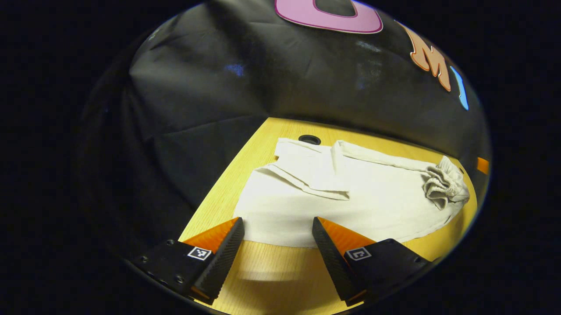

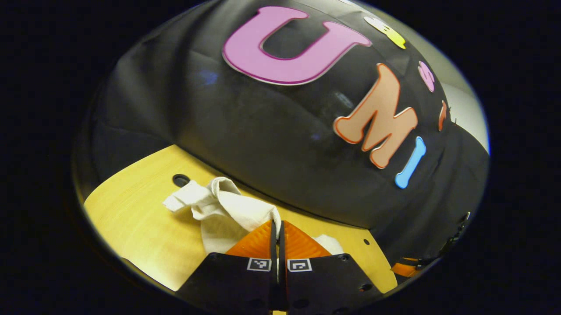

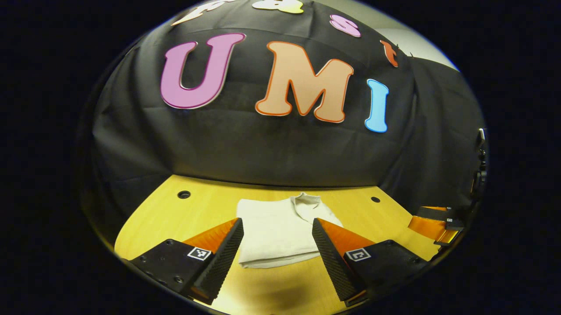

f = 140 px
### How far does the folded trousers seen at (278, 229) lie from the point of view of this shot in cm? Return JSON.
{"result_cm": 36.6}

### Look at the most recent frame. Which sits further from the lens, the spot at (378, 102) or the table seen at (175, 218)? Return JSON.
{"result": "spot at (378, 102)"}

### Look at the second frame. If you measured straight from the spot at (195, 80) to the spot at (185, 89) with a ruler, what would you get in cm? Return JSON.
{"result_cm": 4.0}

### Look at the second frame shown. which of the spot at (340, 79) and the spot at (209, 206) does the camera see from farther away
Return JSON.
{"result": "spot at (340, 79)"}

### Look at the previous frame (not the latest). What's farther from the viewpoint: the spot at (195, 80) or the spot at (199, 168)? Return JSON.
{"result": "spot at (199, 168)"}

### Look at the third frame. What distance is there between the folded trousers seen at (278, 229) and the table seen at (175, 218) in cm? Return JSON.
{"result_cm": 32.8}

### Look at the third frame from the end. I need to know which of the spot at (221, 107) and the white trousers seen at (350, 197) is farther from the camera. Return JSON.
{"result": "spot at (221, 107)"}

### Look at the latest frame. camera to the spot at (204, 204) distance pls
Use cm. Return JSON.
{"result_cm": 40.8}

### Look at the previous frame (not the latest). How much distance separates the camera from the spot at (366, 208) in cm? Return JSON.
{"result_cm": 49.2}

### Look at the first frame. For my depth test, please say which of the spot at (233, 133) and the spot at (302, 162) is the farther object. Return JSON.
{"result": "spot at (233, 133)"}

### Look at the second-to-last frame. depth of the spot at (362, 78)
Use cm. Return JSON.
{"result_cm": 24.9}

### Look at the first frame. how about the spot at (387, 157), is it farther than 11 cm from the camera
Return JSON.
{"result": true}

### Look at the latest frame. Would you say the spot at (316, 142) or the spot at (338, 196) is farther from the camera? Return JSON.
{"result": "spot at (338, 196)"}

